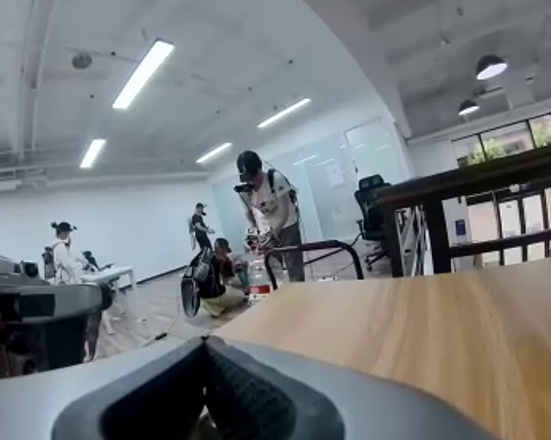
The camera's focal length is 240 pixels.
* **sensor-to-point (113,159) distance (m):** 4.57
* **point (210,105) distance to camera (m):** 4.68
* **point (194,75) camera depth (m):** 3.31
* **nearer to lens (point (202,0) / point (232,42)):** point (202,0)
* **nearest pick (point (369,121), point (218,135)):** point (369,121)
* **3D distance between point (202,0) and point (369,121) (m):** 3.97
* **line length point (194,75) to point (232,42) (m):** 0.79
